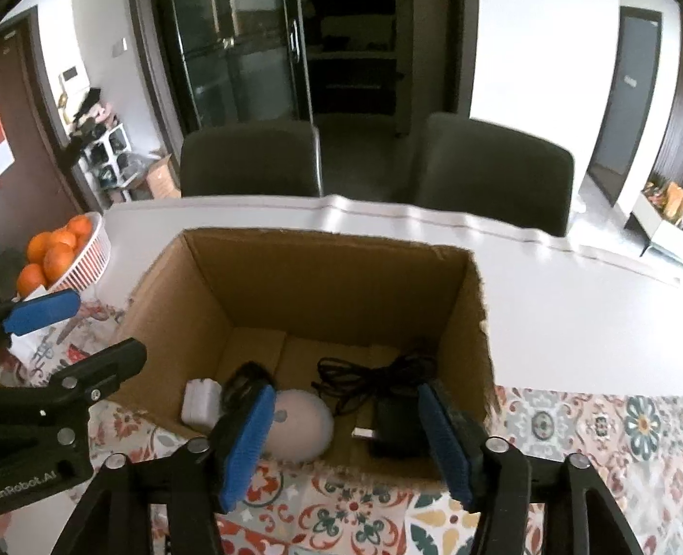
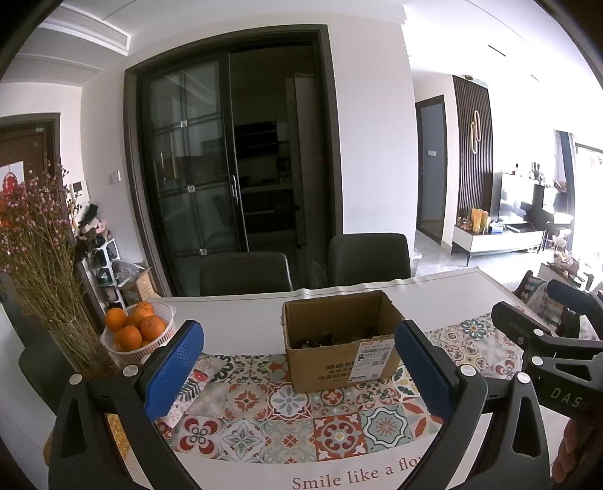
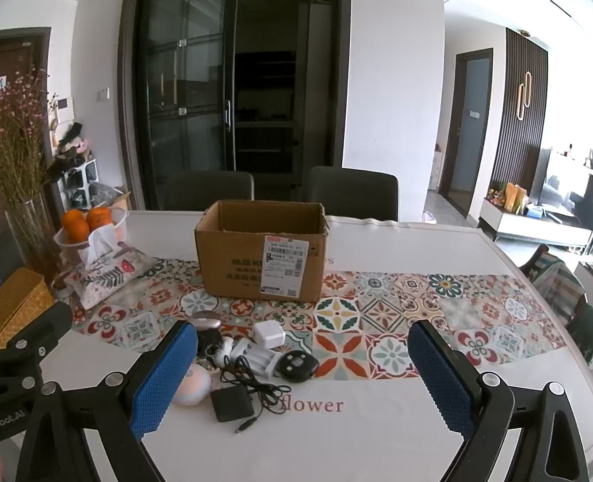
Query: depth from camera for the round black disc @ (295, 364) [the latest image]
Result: 14.5 in.
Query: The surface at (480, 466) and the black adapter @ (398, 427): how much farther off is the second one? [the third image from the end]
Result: 6.7 in.
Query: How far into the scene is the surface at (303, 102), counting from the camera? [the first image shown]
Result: 49.0 in.
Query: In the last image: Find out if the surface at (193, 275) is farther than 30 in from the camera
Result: No.
